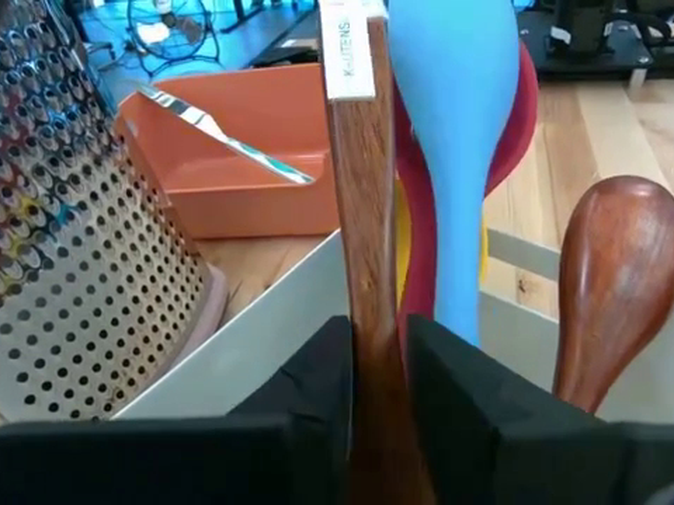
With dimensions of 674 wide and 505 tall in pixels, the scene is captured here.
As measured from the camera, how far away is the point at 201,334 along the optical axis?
23.5 centimetres

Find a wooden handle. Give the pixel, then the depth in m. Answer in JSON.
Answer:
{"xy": [361, 211], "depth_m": 0.091}

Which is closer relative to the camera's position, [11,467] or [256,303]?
[11,467]

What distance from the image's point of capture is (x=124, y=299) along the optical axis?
0.646 ft

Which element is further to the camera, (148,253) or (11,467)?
(148,253)

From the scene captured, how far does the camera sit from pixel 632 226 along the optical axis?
146 mm

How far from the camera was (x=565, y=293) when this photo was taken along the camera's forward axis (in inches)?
5.81

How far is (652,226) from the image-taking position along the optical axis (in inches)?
5.72

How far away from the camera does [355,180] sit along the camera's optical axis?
0.091 m

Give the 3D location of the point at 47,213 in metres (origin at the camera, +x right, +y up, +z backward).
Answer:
(-0.105, 0.014, -0.165)

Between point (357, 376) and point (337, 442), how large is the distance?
0.098 ft

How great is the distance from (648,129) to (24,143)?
0.447m

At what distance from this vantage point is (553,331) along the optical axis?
18.3cm

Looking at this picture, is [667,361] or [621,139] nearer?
[667,361]

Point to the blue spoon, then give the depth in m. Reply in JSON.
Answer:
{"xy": [459, 155], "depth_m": 0.124}

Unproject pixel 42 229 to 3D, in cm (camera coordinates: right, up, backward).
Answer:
(-10.6, 0.8, -16.4)

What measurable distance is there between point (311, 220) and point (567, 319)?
0.198 meters

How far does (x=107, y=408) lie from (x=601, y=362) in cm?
19.0

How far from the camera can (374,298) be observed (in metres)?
0.092

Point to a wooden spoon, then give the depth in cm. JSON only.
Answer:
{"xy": [617, 281], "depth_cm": 14.0}
